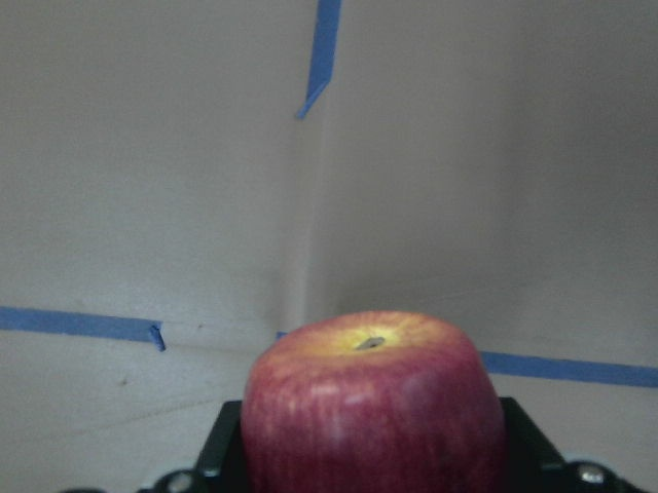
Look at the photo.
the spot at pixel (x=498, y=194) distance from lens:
21 centimeters
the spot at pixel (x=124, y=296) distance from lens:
21 centimeters
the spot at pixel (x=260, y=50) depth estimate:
20 centimeters
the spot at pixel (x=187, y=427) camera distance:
21 centimeters
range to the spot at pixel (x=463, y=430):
12 centimeters
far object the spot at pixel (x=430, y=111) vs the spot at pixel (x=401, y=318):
the spot at pixel (x=430, y=111)
